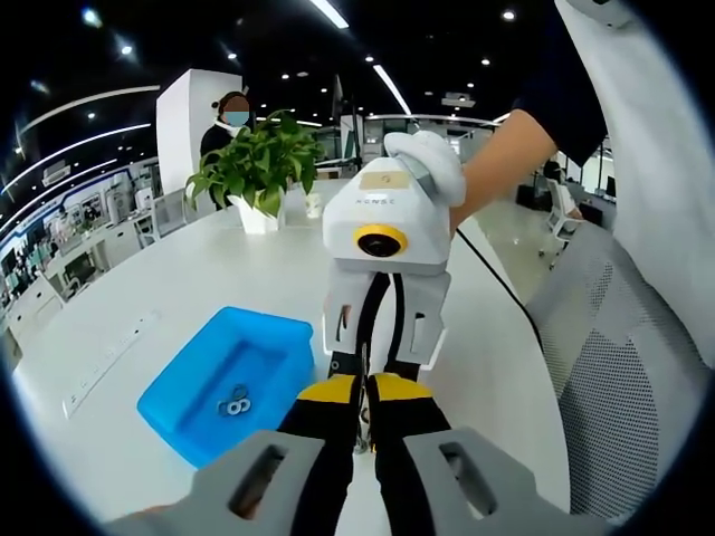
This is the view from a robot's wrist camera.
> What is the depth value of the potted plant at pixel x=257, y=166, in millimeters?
approximately 490 millimeters
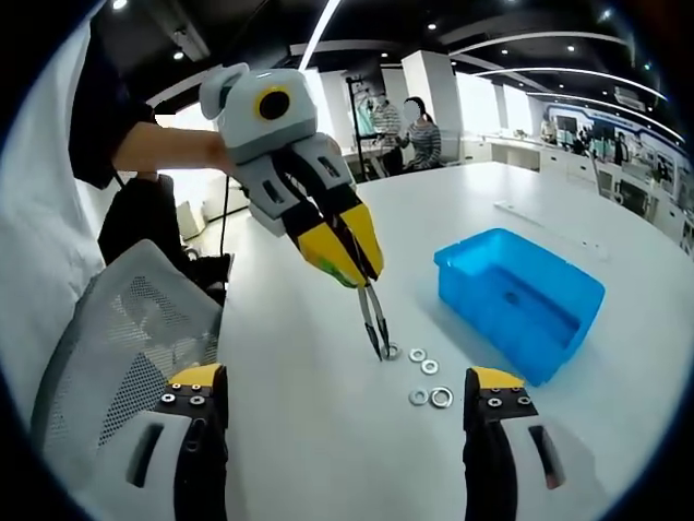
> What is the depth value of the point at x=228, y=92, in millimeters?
approximately 113 millimeters
